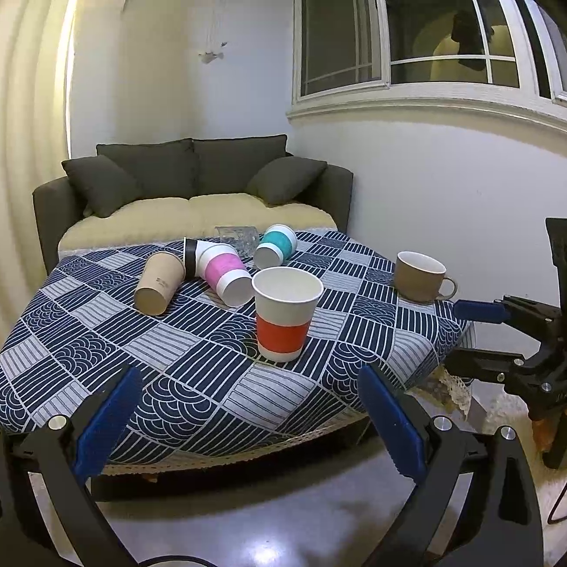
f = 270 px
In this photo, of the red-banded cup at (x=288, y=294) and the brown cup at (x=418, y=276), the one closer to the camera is the red-banded cup.
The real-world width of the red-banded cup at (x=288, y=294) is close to 6cm.
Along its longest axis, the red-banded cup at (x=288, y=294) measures 11cm.
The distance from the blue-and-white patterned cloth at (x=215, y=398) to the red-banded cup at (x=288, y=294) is 13cm.
